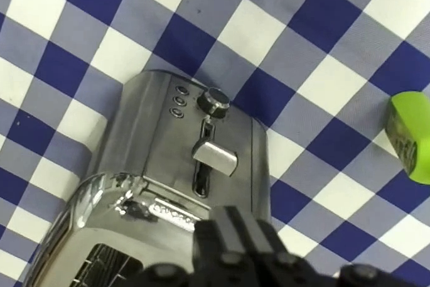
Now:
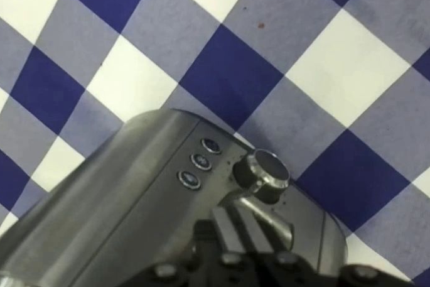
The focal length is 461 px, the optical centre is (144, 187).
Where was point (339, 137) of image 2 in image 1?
[253, 72]
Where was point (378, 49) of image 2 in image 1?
[267, 18]
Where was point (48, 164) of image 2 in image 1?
[68, 118]
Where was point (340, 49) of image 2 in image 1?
[246, 20]
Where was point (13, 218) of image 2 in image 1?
[46, 160]
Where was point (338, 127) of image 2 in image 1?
[252, 67]
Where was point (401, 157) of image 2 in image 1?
[288, 78]
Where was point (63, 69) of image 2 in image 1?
[72, 53]
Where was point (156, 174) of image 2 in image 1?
[161, 113]
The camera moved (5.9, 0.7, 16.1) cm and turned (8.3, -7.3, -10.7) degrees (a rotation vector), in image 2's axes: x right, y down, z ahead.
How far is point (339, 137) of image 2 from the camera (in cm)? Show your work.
In image 1: (253, 72)
Lens distortion: small
Corrected for the turn = (253, 72) rotated by (-8.3, 7.3, 10.7) degrees = (328, 165)
Parallax in y = 165 − 137 = 28 px
Pixels from centre = 165 − 187 = -22 px
Depth = (focal length × move down − pixels from centre × move ahead) / parallax = (461 × 0.7 − (-22) × 16.1) / 28 = (322.7 − (-354.2)) / 28 = 676.9 / 28 = 24.2 cm
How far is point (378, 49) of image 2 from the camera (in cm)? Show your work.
In image 1: (267, 18)
Lens distortion: small
Corrected for the turn = (267, 18) rotated by (-8.3, 7.3, 10.7) degrees = (350, 115)
Parallax in y = 115 − 49 = 66 px
Pixels from centre = 115 − 187 = -72 px
Depth = (focal length × move down − pixels from centre × move ahead) / parallax = (461 × 0.7 − (-72) × 16.1) / 66 = (322.7 − (-1159.2)) / 66 = 1481.9 / 66 = 22.5 cm
